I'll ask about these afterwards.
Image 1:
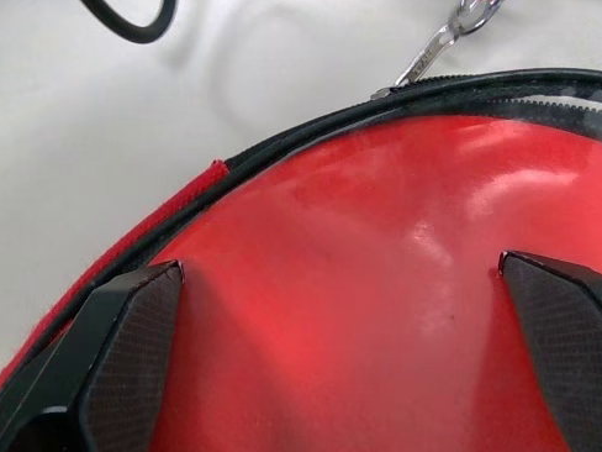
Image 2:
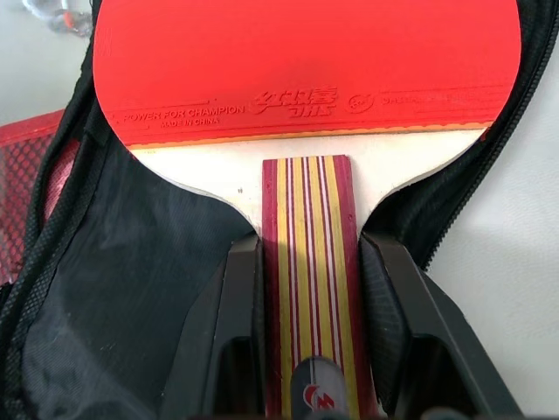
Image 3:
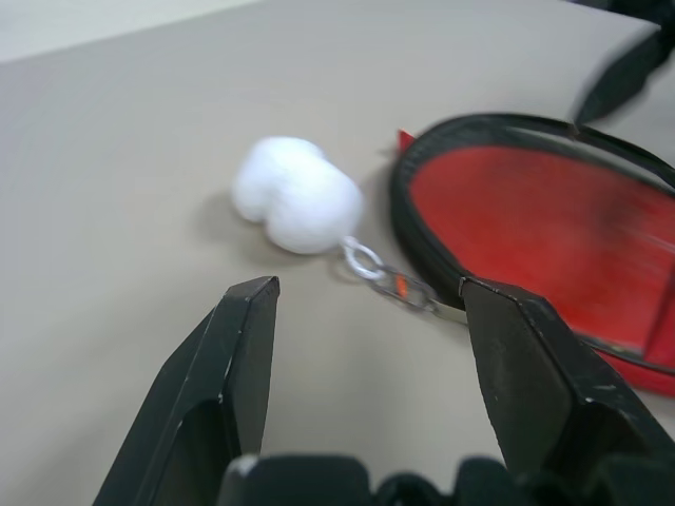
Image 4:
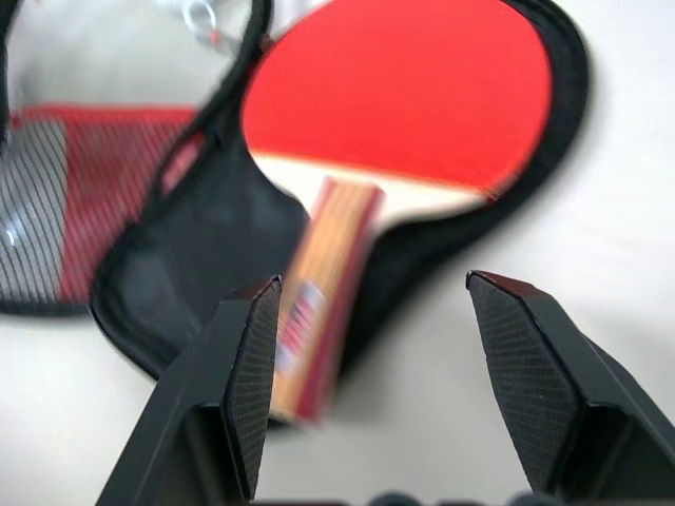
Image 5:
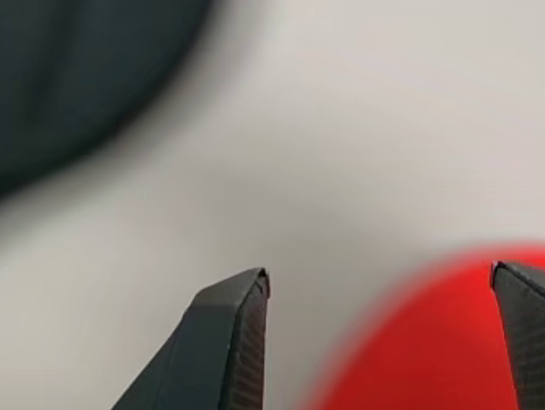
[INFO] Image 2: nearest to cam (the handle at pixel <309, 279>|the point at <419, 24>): the handle at pixel <309, 279>
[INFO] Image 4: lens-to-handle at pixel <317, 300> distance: 16.6 cm
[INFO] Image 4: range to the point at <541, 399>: 7.0 cm
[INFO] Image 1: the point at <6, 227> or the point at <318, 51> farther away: the point at <318, 51>
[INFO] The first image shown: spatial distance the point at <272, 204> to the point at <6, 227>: 7.0 cm
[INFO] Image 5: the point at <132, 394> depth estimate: 7.1 cm
